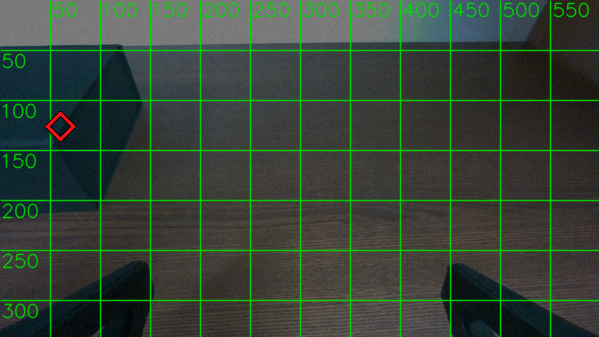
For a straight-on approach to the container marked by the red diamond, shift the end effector 0.188 m left and 0.002 m up.
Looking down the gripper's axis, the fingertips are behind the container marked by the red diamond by 0.156 m.
